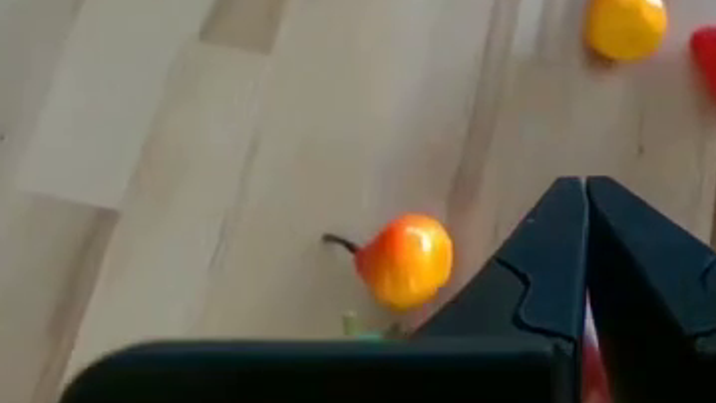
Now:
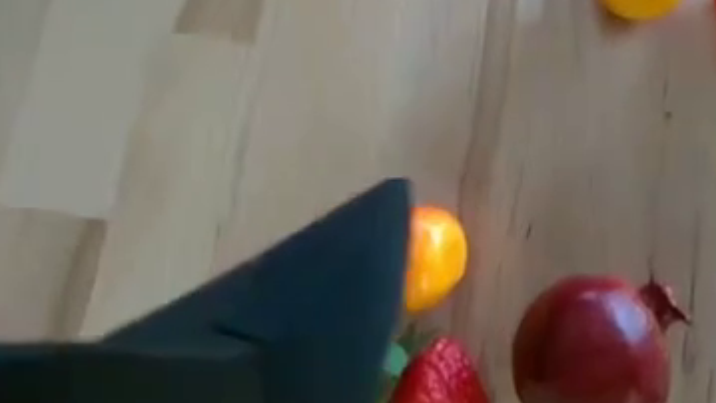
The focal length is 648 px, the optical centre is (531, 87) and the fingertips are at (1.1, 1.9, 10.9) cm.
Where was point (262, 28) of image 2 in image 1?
[278, 43]
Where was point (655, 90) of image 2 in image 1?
[631, 125]
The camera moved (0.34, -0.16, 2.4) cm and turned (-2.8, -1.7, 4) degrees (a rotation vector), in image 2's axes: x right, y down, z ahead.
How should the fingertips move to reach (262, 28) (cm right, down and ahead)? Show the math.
Match in image 1: (278, 43)
Lens distortion: small
Without the rotation = (278, 43) rotated by (2.8, 1.7, -4) degrees = (295, 29)
Parallax in x = 295 - 262 = 33 px
Pixels from centre = 295 - 531 = -236 px
Depth = (focal length * move right - pixels from centre * move ahead) / parallax = (648 * 0.34 - (-236) * 2.4) / 33 = (220.32 - (-566.4)) / 33 = 786.72 / 33 = 23.8 cm
Right of the camera = (x - centre x) * depth / focal length = (262 - 531) * 23.8 / 648 = -9.9 cm
Down from the camera = (y - centre y) * depth / focal length = (28 - 87) * 23.8 / 648 = -2.2 cm
Offset = (right, down, depth) - fingertips = (-9.9, -2.2, 23.8) - (1.1, 1.9, 10.9) = (-11.0, -4.1, 12.9) cm
If I closed now, would that point be between the fingertips? no
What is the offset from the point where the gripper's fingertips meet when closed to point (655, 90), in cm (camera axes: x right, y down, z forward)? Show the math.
Match in image 1: (631, 125)
Lens distortion: small
Without the rotation = (631, 125) rotated by (2.8, 1.7, -4) degrees = (652, 86)
Parallax in y = 86 - 90 = -4 px, too small to triangulate
Depth by eye: about 22.7 cm
Right of the camera = (x - centre x) * depth / focal length = (655 - 531) * 22.7 / 648 = 4.3 cm
Down from the camera = (y - centre y) * depth / focal length = (90 - 87) * 22.7 / 648 = 0.1 cm
Offset = (right, down, depth) - fingertips = (4.3, 0.1, 22.7) - (1.1, 1.9, 10.9) = (3.2, -1.8, 11.8) cm
If I closed now, would that point be between the fingertips? no
